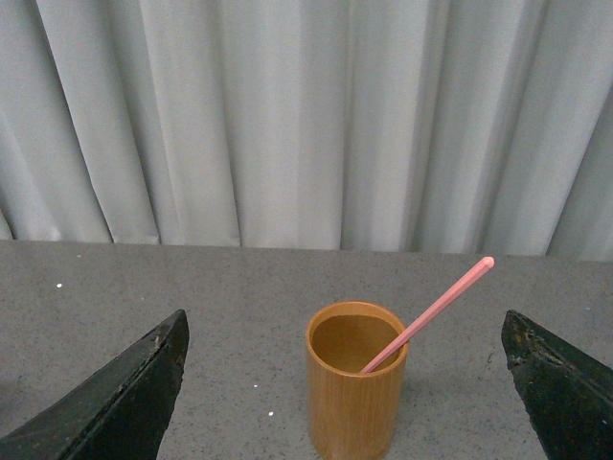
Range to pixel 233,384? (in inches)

about 16.2in

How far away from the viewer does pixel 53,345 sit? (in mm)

about 463mm

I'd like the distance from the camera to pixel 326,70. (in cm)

about 50.4cm

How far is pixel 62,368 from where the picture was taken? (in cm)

about 43.3cm

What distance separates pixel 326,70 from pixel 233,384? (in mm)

about 406mm

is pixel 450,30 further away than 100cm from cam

no

